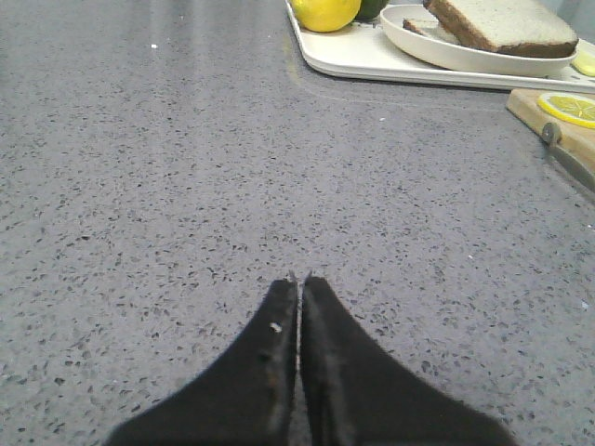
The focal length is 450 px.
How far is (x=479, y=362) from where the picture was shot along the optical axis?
6.43 inches

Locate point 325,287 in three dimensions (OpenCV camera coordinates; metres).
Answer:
(0.007, 0.021, 0.111)

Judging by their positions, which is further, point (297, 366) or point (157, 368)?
point (157, 368)

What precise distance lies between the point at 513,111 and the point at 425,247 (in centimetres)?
21.4

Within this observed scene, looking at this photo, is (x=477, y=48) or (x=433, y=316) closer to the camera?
(x=433, y=316)

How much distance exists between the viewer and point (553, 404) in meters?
0.153

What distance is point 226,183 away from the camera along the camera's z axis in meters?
0.239

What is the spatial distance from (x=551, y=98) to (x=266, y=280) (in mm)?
287

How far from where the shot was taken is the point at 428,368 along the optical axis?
0.522 feet

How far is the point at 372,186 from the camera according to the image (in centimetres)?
25.5

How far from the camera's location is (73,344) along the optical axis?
151 millimetres

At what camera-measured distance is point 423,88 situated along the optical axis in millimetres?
398

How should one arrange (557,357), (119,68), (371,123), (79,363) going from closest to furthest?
(79,363), (557,357), (371,123), (119,68)

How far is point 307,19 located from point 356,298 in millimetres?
378

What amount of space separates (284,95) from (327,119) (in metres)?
0.049

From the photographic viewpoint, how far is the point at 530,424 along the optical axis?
146mm

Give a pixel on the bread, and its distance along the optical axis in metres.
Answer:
(502, 22), 0.428 metres

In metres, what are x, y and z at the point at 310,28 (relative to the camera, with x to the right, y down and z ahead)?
(0.014, -0.186, 0.489)
